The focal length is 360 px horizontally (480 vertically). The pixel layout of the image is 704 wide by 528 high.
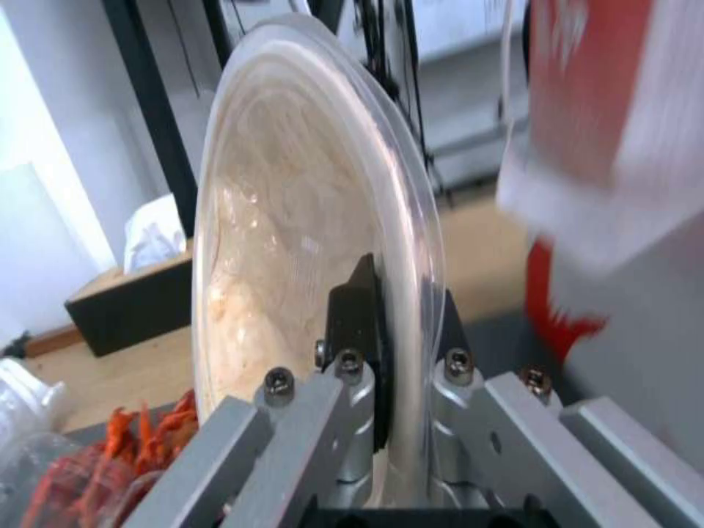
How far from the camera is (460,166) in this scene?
8.465 feet

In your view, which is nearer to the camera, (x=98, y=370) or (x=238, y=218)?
(x=238, y=218)

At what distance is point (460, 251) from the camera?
491mm

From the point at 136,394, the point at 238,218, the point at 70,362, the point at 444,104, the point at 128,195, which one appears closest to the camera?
the point at 238,218

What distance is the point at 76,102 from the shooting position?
0.600 metres

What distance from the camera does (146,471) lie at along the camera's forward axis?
0.306m

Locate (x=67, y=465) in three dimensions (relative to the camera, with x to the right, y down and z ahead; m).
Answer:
(-0.251, 0.133, 0.310)

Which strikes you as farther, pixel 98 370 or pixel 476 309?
pixel 98 370

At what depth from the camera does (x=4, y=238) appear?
556 mm

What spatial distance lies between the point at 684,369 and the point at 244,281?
8.71 inches

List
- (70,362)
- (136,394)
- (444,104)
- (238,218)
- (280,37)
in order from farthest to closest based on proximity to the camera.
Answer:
(444,104), (70,362), (136,394), (238,218), (280,37)

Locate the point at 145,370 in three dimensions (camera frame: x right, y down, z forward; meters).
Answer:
(-0.287, 0.111, 0.489)

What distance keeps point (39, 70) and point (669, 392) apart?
30.69 inches

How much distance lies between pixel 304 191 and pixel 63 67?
0.652 meters

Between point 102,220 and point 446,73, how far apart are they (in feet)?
7.298

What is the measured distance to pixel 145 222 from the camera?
551 mm

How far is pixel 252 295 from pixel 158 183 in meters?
0.707

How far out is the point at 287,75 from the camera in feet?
0.466

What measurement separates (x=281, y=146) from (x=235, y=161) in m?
0.040

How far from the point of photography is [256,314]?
207 millimetres

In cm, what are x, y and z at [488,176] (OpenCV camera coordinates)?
(99.0, -48.4, 259.9)

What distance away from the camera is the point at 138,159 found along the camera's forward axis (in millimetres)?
733

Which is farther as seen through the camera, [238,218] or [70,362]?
[70,362]
